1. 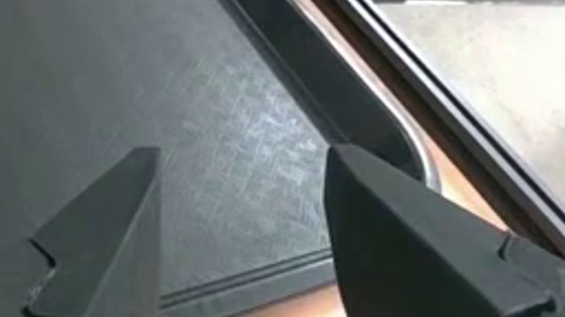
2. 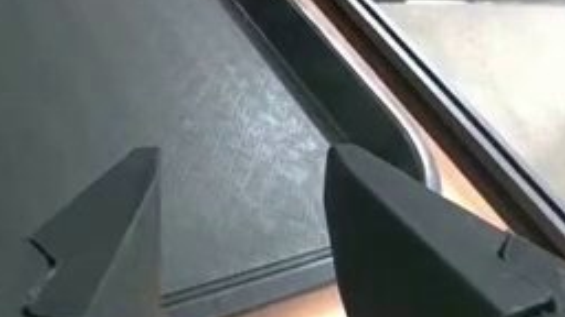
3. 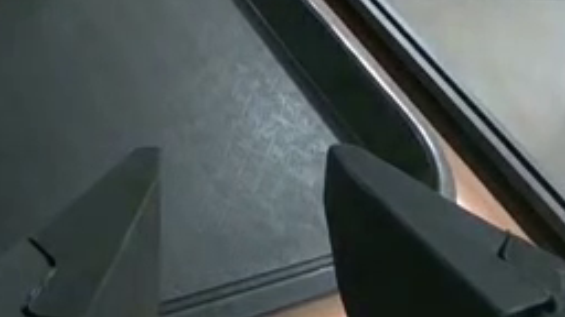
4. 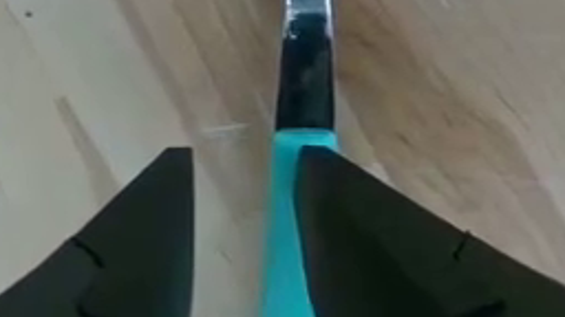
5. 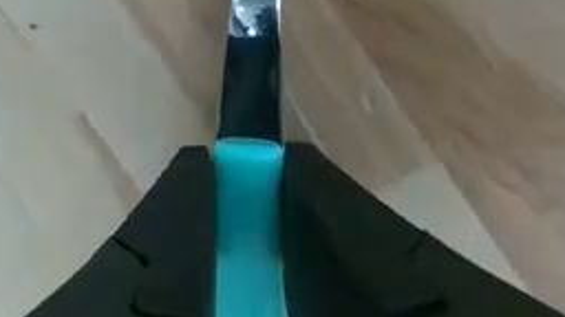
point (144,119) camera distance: 11.2 centimetres
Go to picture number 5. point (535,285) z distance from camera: 11.3 centimetres
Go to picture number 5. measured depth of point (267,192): 9.8 centimetres
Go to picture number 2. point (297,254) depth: 29.3 centimetres
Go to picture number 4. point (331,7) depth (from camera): 11.1 centimetres
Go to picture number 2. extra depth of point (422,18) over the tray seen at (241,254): 205.0 centimetres
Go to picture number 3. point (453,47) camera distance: 223.5 centimetres
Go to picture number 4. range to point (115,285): 6.6 centimetres
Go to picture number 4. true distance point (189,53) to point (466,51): 4.4 centimetres
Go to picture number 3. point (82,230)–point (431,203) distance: 4.0 centimetres
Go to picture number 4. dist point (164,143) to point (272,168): 2.0 centimetres
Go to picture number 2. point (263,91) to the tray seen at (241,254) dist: 10.2 centimetres
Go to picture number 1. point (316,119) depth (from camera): 35.6 centimetres
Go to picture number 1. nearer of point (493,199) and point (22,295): point (22,295)
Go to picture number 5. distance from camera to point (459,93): 10.2 centimetres
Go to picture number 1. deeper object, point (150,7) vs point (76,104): point (150,7)
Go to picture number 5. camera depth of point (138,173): 11.7 centimetres
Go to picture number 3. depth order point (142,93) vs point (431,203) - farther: point (142,93)
